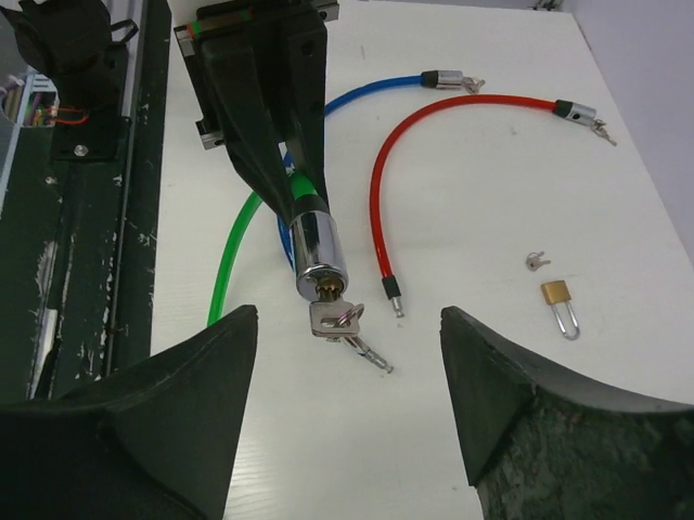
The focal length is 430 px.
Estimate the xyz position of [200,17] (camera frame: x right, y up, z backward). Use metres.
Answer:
(-0.068, 0.112, -0.190)

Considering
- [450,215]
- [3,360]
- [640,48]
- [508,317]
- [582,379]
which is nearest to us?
[582,379]

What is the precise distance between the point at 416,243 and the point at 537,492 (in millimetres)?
462

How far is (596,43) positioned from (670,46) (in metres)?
0.15

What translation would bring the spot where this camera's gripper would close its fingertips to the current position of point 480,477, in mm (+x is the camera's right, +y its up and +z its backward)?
(33, -34, 45)

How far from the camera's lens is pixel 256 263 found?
0.49m

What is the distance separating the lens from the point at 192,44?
19.4cm

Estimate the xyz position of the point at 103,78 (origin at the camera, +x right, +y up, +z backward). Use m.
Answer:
(-0.300, 0.227, -0.509)

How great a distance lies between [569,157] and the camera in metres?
0.62

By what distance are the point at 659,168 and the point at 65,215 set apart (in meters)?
0.79

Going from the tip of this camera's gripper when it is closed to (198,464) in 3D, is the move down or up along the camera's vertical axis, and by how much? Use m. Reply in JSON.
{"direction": "down", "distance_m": 0.026}

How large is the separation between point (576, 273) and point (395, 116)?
0.33 m

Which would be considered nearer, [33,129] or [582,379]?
[582,379]

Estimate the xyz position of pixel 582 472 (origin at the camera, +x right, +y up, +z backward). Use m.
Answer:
(0.033, -0.030, -0.060)

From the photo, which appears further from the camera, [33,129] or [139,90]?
[139,90]

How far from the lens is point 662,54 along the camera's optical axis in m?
0.60

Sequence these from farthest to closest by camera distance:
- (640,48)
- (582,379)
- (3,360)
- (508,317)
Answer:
(640,48) → (508,317) → (3,360) → (582,379)

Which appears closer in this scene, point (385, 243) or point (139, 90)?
point (385, 243)

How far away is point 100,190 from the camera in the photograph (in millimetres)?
496

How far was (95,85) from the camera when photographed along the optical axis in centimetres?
50.5

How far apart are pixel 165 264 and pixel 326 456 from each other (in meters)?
0.27

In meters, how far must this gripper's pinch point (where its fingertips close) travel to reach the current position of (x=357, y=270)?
0.35

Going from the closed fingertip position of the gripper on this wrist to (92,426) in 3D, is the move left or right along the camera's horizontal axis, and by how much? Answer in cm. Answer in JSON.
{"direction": "left", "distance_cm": 3.3}

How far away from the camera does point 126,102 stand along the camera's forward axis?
55.4 cm

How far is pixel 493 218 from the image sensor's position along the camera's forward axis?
561mm

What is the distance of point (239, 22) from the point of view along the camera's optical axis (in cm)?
19.1

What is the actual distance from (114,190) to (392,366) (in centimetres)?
38.3
